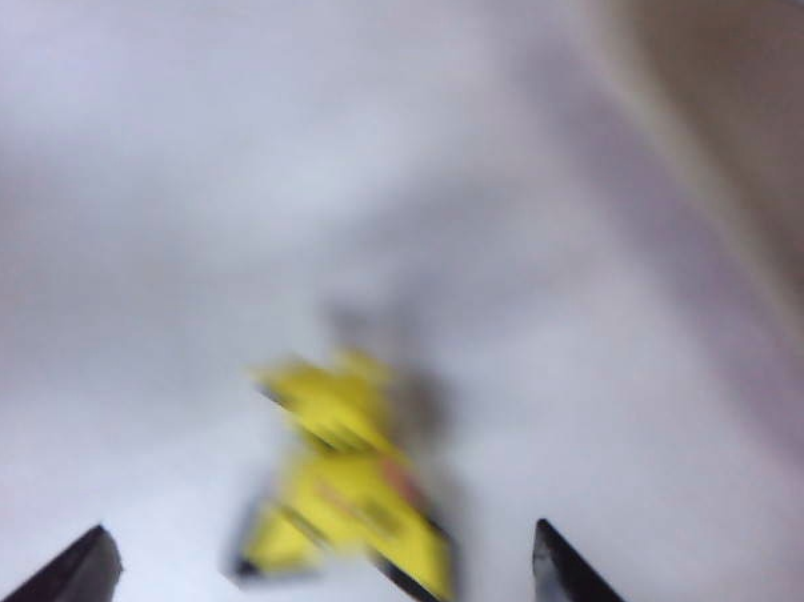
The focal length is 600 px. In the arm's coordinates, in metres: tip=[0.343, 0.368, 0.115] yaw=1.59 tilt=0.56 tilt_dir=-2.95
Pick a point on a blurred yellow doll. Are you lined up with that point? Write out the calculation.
Blurred yellow doll: at (351, 488)
Going straight down, the gripper lands at: (378, 439)
Error right in the image ≈ -0.005 m
Error up in the image ≈ -0.011 m
Image right, in the arm's axes = (cos(yaw), sin(yaw)) = (cos(1.59), sin(1.59)) = (-0.019, 1.000)
Image up, in the arm's axes = (-sin(yaw), cos(yaw)) = (-1.000, -0.019)
Move = error right × image right + error up × image up = -0.005 × (-0.019, 1.000) + (-0.011) × (-1.000, -0.019) = (0.011, -0.005) m
Goal = tip + move = (0.343, 0.368) + (0.011, -0.005) = (0.354, 0.363) m
Distance to move = √(0.011² + (-0.005)²) = 0.012 m
Lined up (within 0.02 m)? 0.012 < 0.02, so yes
